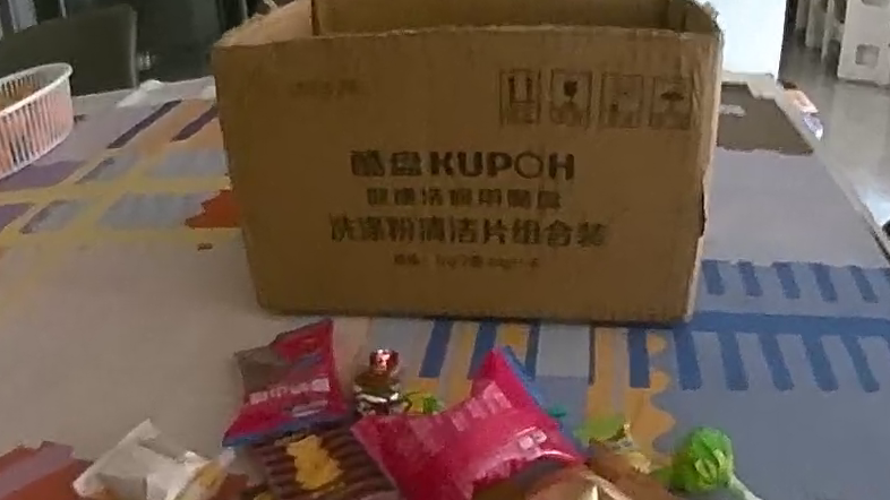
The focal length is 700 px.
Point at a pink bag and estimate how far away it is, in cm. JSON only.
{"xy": [467, 453], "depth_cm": 23.8}
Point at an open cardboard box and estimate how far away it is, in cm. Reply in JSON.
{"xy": [467, 166], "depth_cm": 30.3}
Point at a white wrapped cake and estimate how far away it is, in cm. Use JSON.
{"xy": [150, 474], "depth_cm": 23.8}
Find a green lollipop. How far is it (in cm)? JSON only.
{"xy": [704, 458], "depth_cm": 25.7}
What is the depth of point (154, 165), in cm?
55.4
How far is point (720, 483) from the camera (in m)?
0.26
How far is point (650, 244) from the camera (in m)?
0.32
